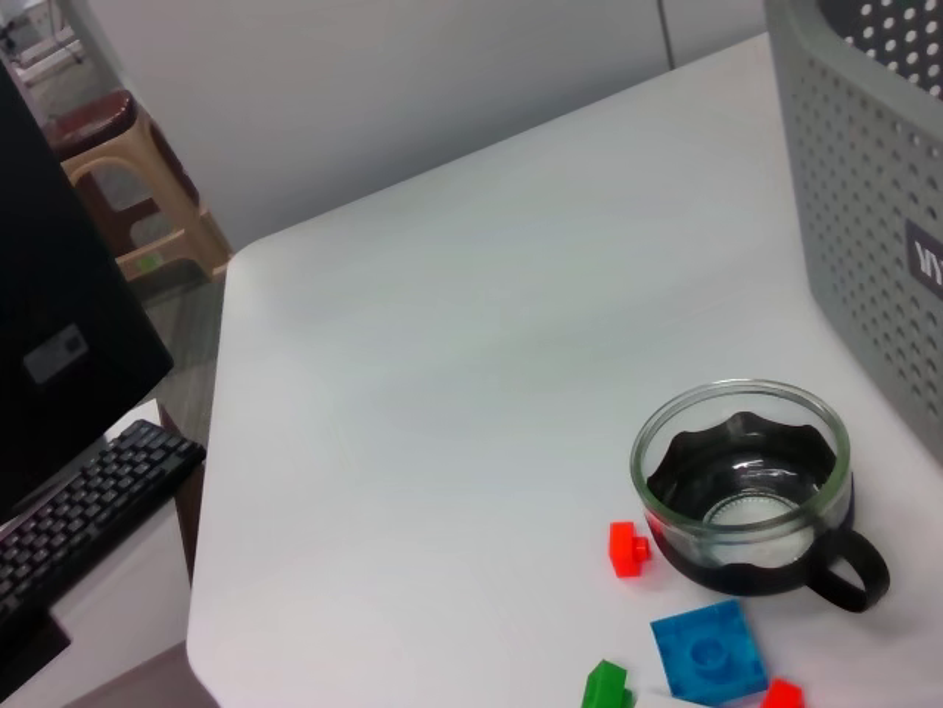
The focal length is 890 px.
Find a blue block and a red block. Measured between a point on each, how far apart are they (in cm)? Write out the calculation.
Blue block: pixel (709, 648), depth: about 30.5 cm
Red block: pixel (629, 546), depth: about 34.5 cm
Difference in the image plane: about 3.3 cm
Depth difference = 34.5 - 30.5 = 4.0 cm
Total distance = sqrt(difference in the image plane^2 + depth difference^2) = sqrt(3.3^2 + 4.0^2) = 5.2 cm
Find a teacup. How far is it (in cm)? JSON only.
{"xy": [743, 488], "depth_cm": 35.8}
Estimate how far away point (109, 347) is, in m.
0.772
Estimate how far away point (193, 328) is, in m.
2.252
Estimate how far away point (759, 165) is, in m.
0.541
